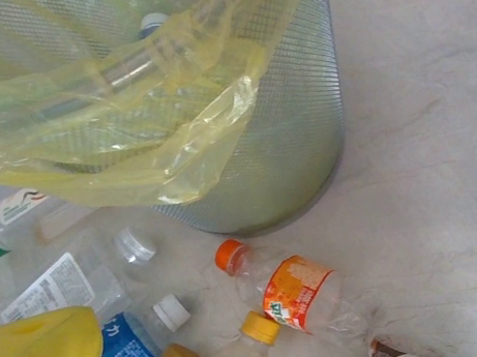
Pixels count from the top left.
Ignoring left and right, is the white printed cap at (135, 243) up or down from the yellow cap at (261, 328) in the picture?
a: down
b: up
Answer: b: up
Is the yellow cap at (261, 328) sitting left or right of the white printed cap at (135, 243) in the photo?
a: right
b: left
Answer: a: right
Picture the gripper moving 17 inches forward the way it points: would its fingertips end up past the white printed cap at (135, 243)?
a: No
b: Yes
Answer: b: Yes
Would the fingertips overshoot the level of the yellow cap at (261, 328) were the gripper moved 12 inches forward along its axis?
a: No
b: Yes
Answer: b: Yes
